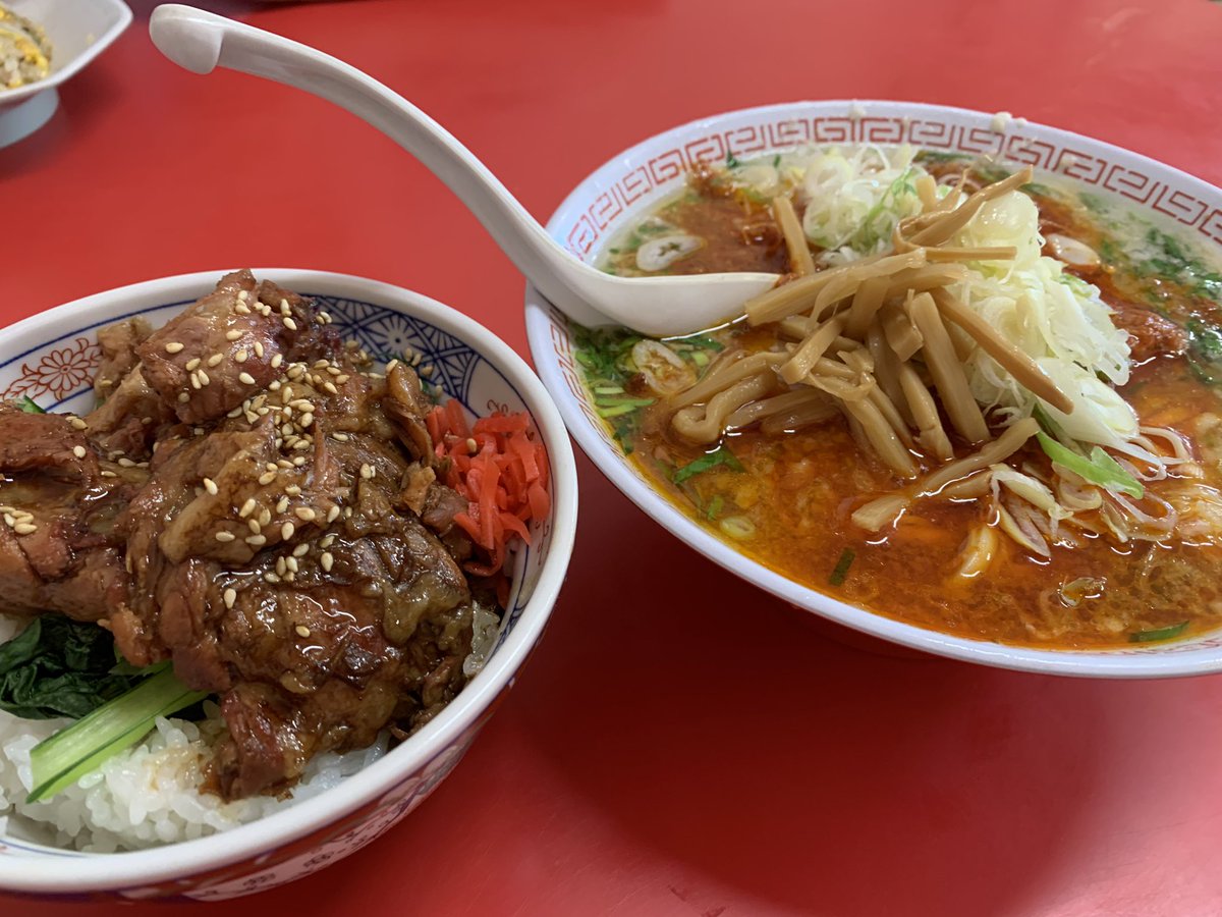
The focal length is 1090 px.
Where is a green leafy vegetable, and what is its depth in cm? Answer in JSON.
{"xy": [105, 733], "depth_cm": 24.7}
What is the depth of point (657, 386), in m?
0.346
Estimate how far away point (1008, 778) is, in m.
0.291
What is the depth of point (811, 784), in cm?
29.0
